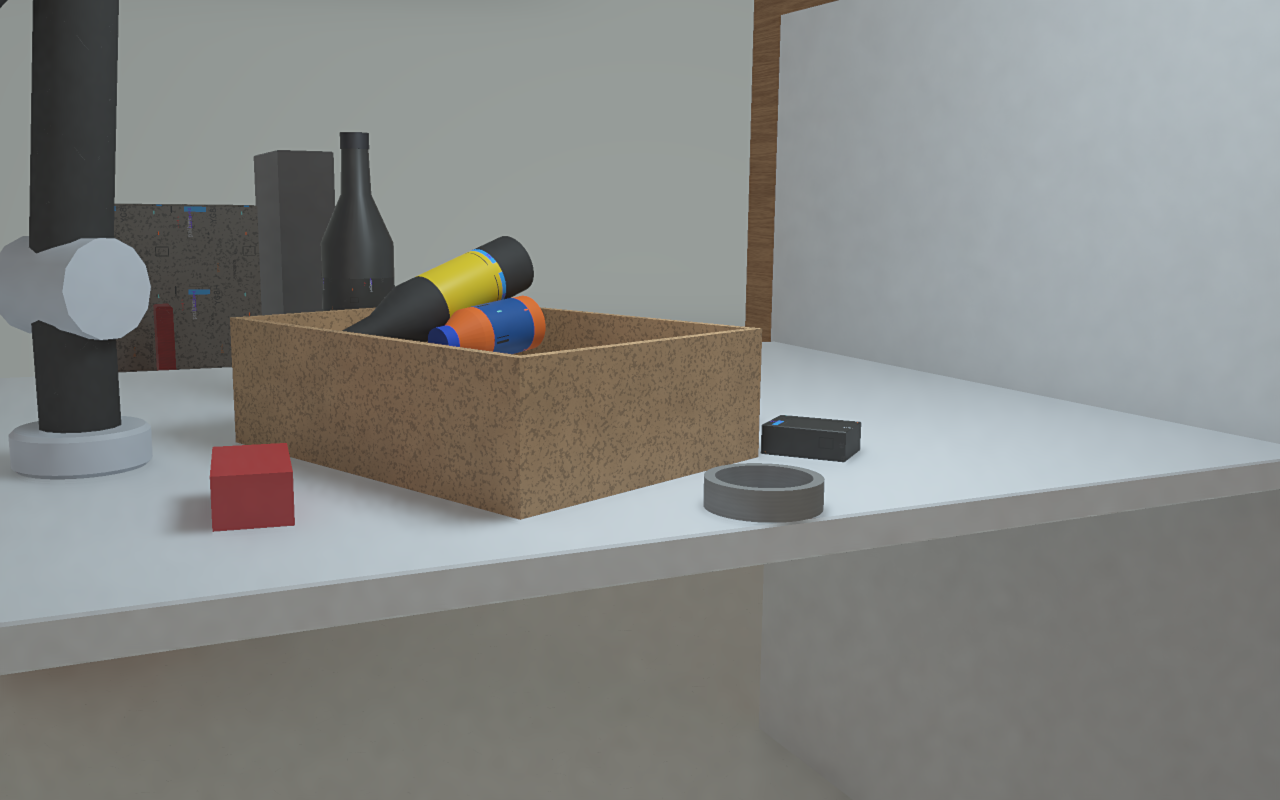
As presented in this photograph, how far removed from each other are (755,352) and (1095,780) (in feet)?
2.52

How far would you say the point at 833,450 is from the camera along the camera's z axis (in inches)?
41.50

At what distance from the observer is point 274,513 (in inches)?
32.24

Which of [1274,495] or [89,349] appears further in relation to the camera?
[1274,495]

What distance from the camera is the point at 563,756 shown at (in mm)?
2003

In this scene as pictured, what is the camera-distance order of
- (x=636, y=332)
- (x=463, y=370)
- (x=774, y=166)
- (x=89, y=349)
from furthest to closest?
(x=774, y=166), (x=636, y=332), (x=89, y=349), (x=463, y=370)

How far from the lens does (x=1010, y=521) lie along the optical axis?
948 mm

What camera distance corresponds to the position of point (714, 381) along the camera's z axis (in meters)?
1.01

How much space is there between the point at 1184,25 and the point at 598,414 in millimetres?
810

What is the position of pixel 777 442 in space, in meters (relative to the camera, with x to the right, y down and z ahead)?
(0.128, 0.040, 1.075)

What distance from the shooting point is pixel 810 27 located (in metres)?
1.84

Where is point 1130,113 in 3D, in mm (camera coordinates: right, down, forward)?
(553, -323, 1299)

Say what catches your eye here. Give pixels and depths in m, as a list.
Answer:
- block (251, 487): 0.811 m
- bottle (494, 327): 1.078 m

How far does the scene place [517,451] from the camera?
84.1 centimetres

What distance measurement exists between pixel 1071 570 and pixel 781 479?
0.66 meters

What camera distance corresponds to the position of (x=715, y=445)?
101.8cm

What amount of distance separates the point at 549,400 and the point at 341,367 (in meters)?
0.22

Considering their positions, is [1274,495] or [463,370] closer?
[463,370]
